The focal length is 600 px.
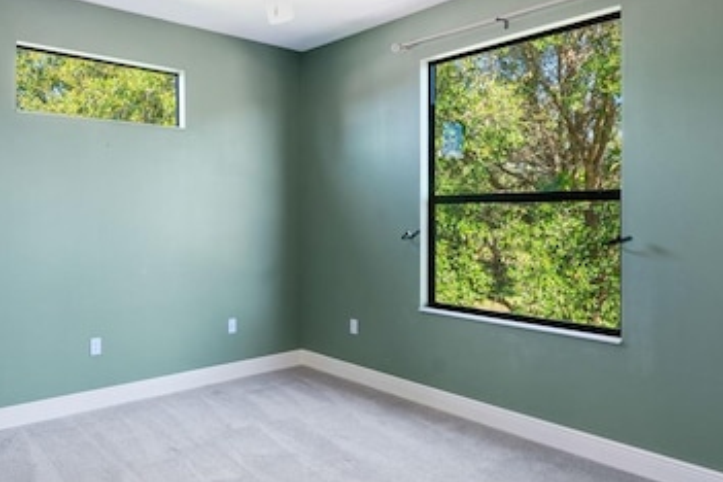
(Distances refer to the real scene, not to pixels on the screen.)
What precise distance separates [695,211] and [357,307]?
2288mm

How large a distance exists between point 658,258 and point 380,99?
207 centimetres

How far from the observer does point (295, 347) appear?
492 centimetres

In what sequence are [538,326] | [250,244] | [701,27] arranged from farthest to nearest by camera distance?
[250,244] → [538,326] → [701,27]

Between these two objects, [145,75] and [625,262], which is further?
[145,75]

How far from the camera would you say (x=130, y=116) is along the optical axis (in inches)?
150

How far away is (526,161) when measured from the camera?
362 cm

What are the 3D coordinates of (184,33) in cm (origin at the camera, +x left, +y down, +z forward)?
(128, -148, 408)

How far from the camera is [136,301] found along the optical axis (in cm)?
387

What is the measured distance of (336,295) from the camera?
15.3 feet

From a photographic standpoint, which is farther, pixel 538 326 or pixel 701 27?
pixel 538 326

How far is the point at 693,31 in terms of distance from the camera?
2.92m

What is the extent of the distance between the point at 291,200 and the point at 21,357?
92.6 inches

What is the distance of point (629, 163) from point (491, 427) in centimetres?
166

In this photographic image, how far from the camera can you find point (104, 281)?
3.69 m

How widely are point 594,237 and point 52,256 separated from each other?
10.2ft

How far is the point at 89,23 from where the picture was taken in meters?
3.55

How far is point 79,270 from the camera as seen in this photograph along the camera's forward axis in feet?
11.7

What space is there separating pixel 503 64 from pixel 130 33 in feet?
7.88

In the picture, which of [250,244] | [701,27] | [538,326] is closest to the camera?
[701,27]

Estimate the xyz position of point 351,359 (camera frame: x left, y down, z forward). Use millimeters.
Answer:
(108, 886, 4566)

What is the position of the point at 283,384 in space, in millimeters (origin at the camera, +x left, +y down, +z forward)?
(597, 1040, 4359)

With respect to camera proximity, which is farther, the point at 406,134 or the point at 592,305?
the point at 406,134
